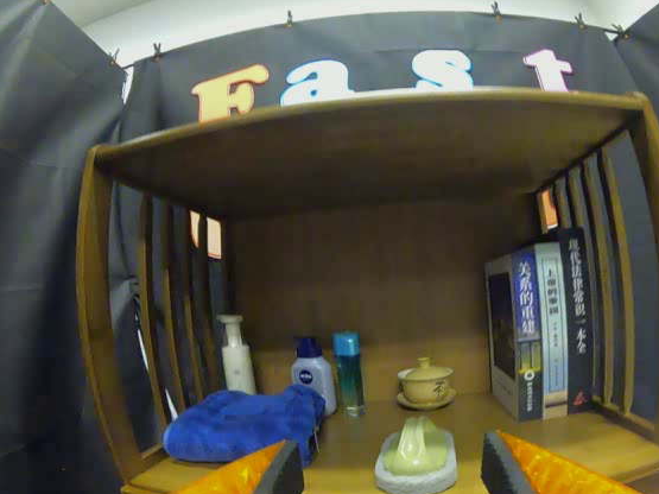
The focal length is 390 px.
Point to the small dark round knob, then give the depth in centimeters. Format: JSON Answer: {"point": null, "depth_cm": null}
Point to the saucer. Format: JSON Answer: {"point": [429, 406]}
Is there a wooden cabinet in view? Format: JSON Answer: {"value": true}
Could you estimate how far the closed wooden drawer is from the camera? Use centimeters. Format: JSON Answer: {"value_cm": null}
